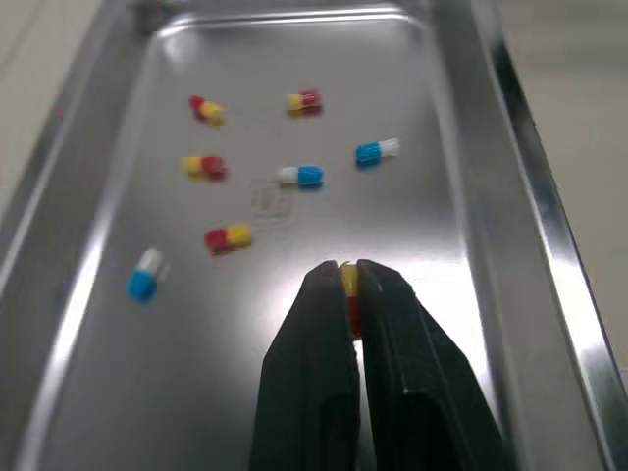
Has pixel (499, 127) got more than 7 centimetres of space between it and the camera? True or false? True.
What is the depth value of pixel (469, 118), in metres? ~0.180 metres.
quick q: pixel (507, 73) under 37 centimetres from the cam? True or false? True.
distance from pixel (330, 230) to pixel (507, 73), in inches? ~4.2 inches.
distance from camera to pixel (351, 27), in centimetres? ~22.7 centimetres.
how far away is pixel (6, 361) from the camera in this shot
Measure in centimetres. ~12.9 centimetres.
